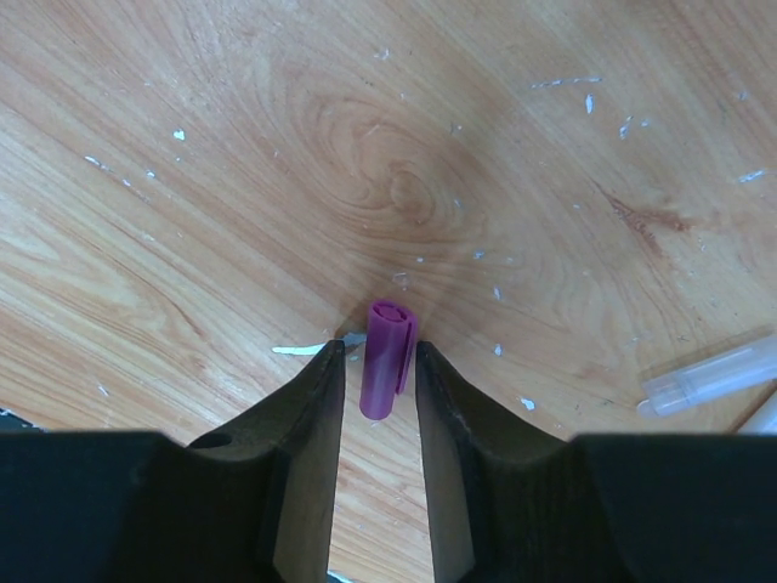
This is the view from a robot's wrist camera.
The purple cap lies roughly 1.7 centimeters from the fingertips.
